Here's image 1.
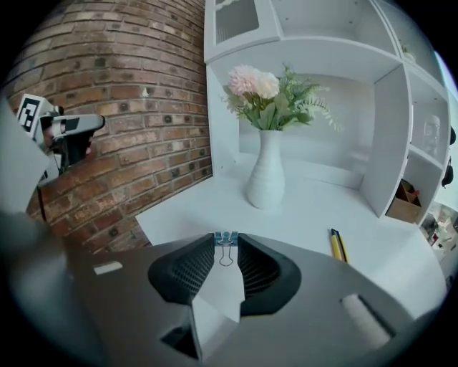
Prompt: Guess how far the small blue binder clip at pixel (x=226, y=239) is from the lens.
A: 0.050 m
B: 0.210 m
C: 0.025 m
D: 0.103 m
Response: D

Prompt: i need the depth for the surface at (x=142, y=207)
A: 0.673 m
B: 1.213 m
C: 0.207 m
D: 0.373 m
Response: D

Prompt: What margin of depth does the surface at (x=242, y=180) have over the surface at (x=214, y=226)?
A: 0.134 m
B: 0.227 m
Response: B

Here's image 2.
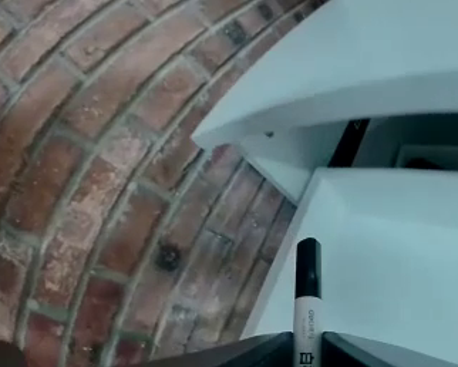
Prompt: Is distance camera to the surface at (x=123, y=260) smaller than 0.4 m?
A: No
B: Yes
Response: B

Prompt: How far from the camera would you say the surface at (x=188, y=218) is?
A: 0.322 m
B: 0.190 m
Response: A

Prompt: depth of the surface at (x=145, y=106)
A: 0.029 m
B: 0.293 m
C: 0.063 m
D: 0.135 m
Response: B

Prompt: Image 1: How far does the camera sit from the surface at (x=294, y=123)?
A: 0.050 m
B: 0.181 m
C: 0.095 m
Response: B

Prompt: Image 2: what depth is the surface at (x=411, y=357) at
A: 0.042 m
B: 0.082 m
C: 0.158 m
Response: A

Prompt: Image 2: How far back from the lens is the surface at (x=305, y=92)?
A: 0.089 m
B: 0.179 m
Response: A

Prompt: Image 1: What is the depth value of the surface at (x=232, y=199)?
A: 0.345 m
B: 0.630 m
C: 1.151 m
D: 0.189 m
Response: A

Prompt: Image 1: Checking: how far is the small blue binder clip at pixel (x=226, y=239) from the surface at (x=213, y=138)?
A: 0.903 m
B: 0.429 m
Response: B

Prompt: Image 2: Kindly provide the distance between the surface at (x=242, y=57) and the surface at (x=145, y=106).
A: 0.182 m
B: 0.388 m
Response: A

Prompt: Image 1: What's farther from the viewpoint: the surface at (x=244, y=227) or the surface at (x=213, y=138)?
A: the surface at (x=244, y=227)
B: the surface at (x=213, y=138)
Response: B

